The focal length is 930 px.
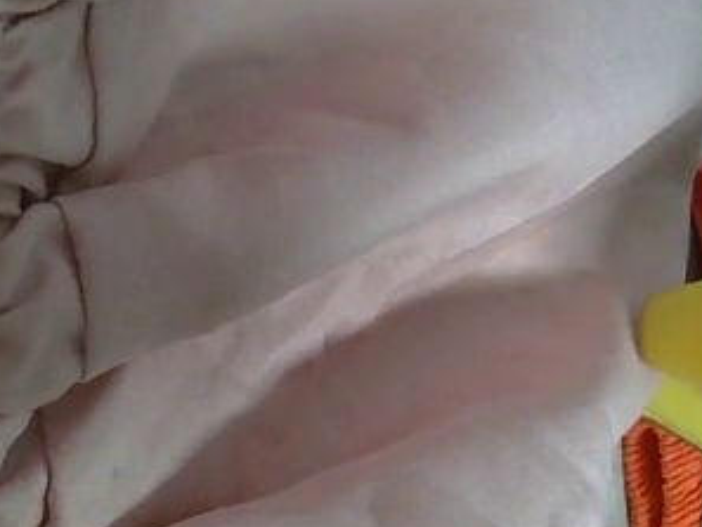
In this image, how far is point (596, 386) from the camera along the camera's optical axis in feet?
0.585

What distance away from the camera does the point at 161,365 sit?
12.9cm

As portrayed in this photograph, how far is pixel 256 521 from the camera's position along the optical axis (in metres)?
0.130

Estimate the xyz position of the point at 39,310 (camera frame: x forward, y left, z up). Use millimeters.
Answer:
(111, 38, -6)

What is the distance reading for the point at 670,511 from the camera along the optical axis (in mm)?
335

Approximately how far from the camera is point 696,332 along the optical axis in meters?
0.193

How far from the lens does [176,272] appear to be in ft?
0.403

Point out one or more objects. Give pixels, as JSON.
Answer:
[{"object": "pink shorts", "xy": [308, 388]}]

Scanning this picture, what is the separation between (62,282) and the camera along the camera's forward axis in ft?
0.374

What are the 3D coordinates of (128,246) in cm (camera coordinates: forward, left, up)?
(12.0, 2.9, 0.2)

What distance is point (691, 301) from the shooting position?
0.196 meters
